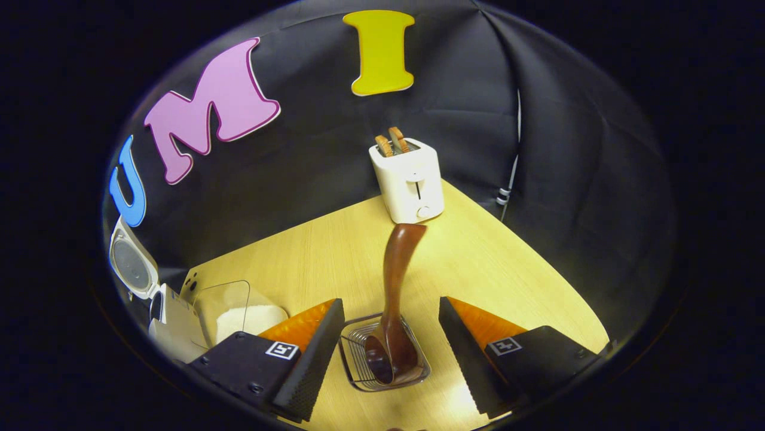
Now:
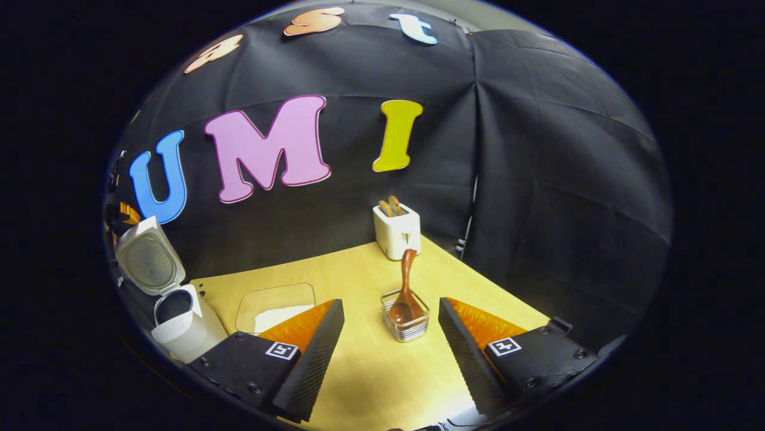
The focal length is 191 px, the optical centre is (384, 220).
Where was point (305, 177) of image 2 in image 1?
[246, 124]
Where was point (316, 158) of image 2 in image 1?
[255, 96]
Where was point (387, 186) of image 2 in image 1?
[386, 114]
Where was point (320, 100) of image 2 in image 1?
[253, 41]
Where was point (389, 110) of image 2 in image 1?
[359, 21]
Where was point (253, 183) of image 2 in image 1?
[190, 152]
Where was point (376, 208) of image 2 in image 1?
[373, 148]
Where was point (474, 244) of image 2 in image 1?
[522, 195]
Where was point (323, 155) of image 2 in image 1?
[263, 90]
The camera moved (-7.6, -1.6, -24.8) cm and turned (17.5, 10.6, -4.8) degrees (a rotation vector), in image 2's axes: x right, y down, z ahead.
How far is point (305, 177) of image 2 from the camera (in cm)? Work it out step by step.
In image 1: (246, 124)
Lens distortion: too large to triangulate
Depth by eye: about 52.8 cm
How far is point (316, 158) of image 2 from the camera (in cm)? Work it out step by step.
In image 1: (255, 96)
Lens distortion: too large to triangulate
Depth by eye: about 51.3 cm
